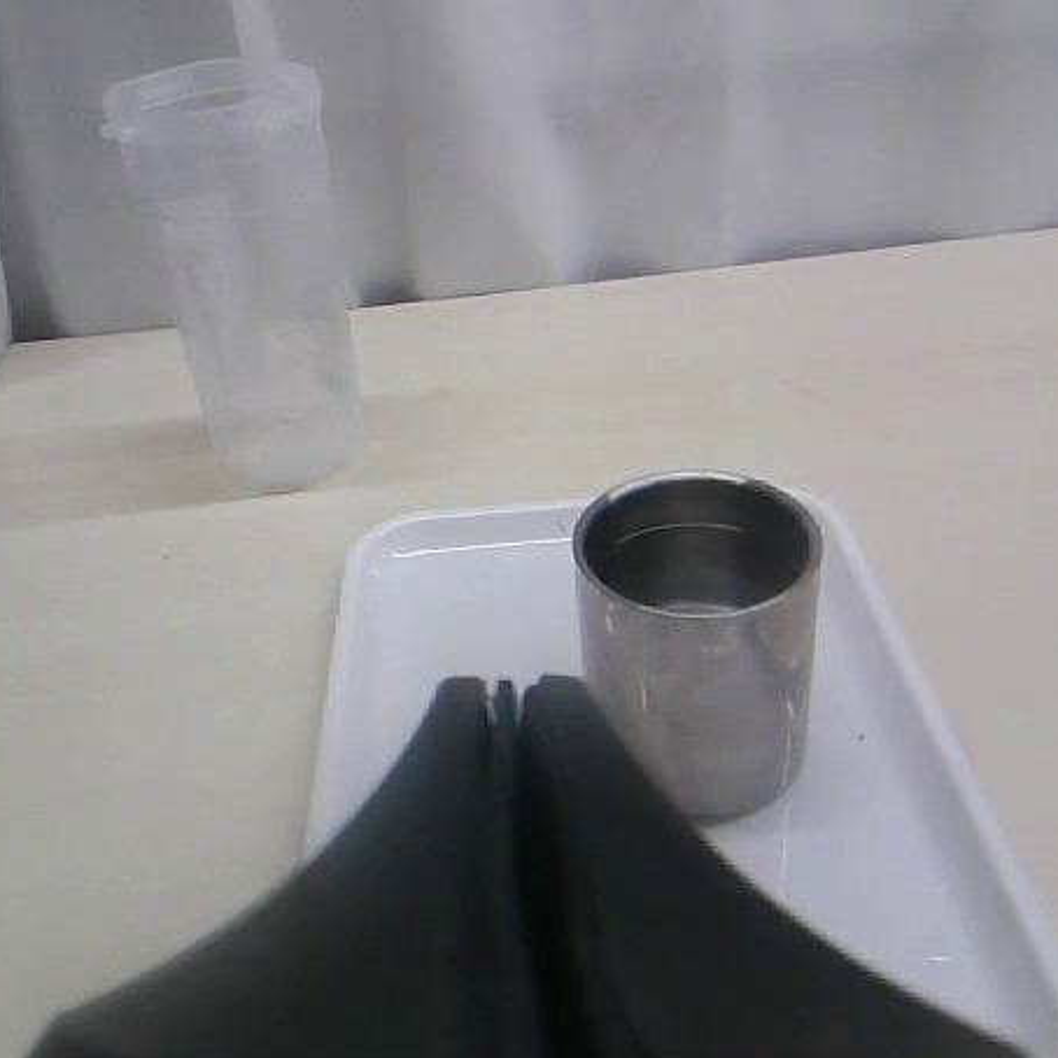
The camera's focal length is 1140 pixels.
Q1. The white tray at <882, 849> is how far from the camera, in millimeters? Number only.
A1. 323

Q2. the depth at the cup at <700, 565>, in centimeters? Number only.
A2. 36.5

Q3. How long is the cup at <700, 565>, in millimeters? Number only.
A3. 104

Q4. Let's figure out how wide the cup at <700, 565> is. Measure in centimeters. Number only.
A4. 6.4

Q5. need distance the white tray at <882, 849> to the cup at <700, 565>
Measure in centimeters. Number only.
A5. 9.9

